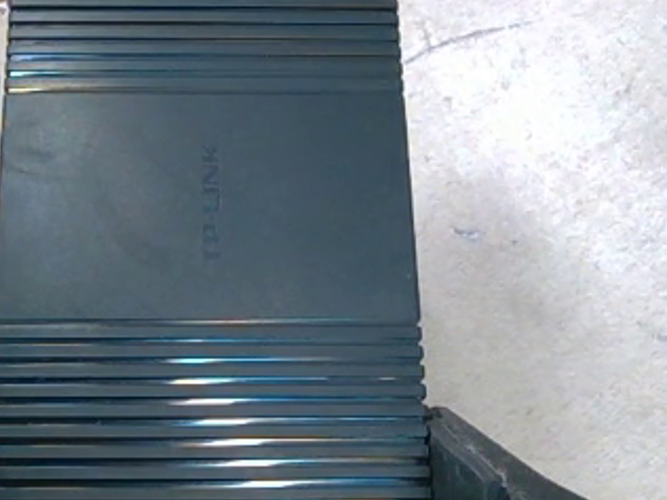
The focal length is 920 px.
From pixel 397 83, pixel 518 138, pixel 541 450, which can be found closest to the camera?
pixel 397 83

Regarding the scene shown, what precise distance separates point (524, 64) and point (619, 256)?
0.201 feet

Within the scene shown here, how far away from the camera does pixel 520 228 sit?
25.0 centimetres

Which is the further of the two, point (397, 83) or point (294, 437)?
point (397, 83)

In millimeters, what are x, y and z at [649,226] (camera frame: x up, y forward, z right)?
(5, 245, 79)

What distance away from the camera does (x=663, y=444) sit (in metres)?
0.23

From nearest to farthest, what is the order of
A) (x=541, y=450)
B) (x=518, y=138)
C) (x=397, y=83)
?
(x=397, y=83) → (x=541, y=450) → (x=518, y=138)

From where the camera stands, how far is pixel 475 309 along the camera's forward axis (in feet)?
0.81

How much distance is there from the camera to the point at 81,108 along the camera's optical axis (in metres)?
0.14

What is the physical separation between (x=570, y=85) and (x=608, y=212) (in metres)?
0.04

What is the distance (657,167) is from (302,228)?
13.9 cm

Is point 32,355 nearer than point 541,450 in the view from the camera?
Yes

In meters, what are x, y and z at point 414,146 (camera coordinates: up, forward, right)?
(0.028, 0.265, 0.022)

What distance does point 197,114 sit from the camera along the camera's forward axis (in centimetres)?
14.7

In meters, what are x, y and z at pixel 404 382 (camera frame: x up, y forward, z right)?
(-0.020, 0.137, 0.010)

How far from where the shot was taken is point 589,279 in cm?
24.3

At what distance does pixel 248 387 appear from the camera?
0.13 meters

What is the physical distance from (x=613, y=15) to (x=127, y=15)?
16.0cm

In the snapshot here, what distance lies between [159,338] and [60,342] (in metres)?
0.01

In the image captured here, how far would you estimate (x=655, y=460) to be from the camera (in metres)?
0.22

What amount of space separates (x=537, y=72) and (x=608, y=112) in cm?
2.3

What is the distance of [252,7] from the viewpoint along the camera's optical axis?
0.16 metres

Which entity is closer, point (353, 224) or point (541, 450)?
point (353, 224)
